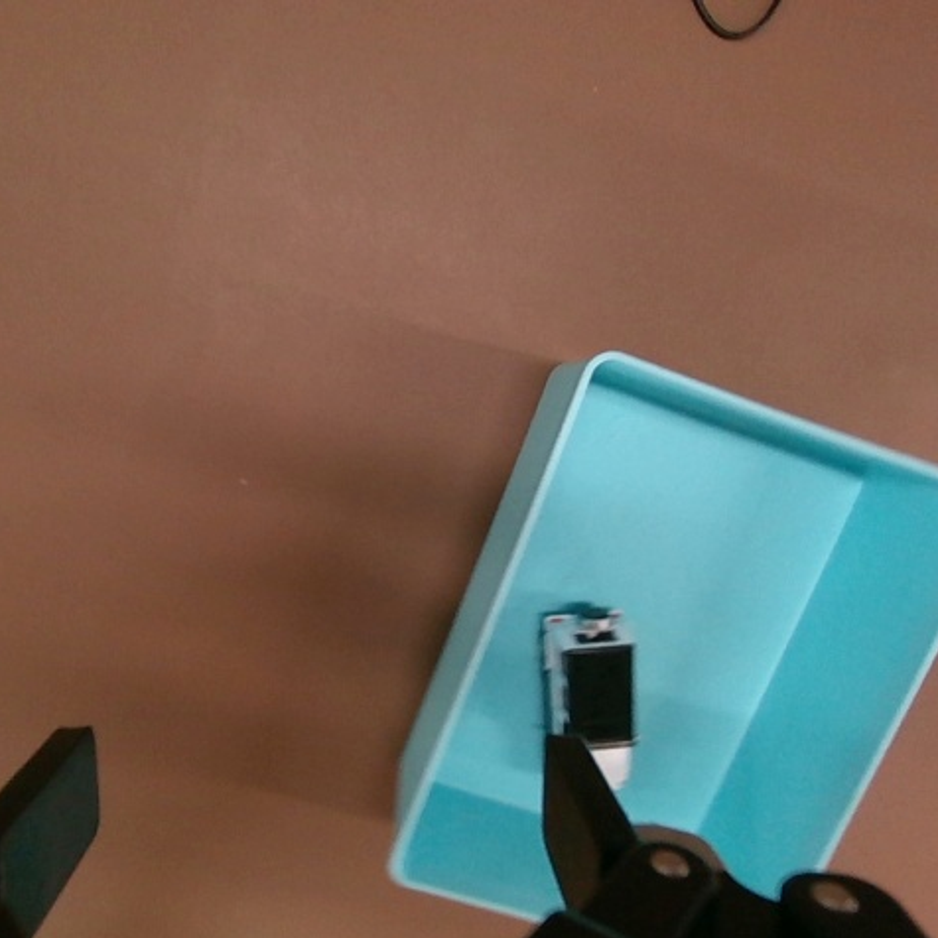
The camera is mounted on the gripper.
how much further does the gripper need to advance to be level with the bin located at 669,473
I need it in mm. Approx. 327mm
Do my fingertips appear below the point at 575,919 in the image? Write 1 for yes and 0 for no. 0
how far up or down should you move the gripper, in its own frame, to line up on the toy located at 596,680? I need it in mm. Down by 98mm
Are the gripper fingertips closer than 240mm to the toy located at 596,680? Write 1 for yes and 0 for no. 0
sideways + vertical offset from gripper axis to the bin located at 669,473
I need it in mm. Right by 201mm / up by 23mm
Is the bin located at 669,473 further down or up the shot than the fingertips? Up
